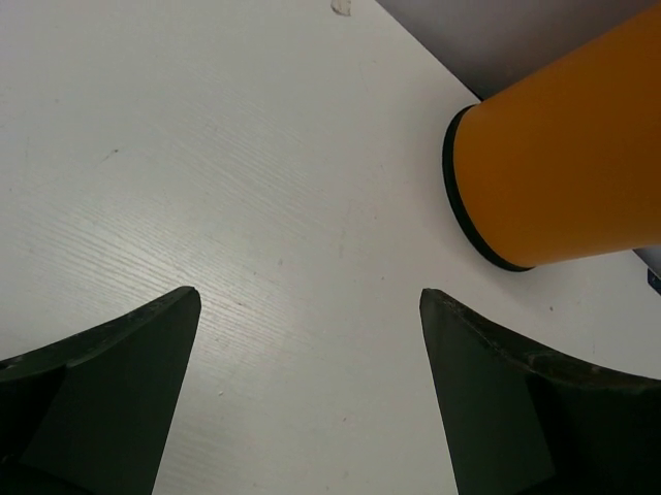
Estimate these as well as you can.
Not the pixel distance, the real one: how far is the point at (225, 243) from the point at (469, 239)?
29.9 cm
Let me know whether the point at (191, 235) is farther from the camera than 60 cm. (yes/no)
No
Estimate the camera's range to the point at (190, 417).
29.2 cm
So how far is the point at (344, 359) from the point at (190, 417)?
13.9 cm
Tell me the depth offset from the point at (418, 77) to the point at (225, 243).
-16.8 cm
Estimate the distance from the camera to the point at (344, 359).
36.7 cm
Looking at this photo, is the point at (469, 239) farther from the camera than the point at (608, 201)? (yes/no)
Yes
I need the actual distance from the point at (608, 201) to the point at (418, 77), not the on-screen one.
25.8 cm
